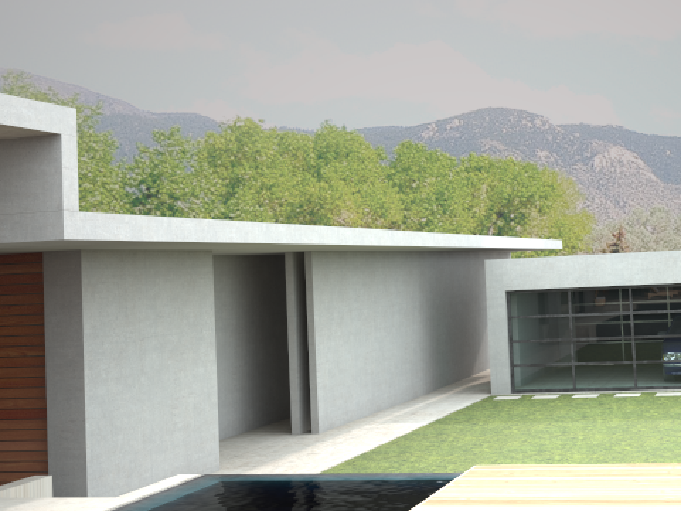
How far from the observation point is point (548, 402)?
23.8m

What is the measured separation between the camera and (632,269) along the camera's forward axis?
24861 millimetres

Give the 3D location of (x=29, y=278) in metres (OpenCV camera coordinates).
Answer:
(-3.52, 0.24, 14.70)

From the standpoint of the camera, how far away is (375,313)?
23.8m

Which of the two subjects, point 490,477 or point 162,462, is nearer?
point 490,477

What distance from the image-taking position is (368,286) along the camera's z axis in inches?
924

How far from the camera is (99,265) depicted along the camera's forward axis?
14.5 meters

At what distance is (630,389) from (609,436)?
687 centimetres

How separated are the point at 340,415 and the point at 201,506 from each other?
419 inches

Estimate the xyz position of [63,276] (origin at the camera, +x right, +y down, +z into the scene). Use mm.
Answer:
(-3052, 223, 14261)

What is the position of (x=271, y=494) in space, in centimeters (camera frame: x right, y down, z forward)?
(-61, 214, 1151)

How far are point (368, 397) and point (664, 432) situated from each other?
6359 millimetres

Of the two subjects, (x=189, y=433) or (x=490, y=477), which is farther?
(x=189, y=433)

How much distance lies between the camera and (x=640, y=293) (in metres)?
25.0

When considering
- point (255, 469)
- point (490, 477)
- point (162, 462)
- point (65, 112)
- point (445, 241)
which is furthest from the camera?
point (445, 241)

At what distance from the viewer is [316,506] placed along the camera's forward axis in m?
10.8

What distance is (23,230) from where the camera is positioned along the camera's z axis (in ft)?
36.9

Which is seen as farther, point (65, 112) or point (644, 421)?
point (644, 421)

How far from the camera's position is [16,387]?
48.4 feet

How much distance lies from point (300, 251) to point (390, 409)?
4.57 m

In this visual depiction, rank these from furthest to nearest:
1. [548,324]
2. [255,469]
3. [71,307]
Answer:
[548,324]
[255,469]
[71,307]

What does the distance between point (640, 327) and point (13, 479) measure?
14.1 m

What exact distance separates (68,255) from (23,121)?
12.6 feet
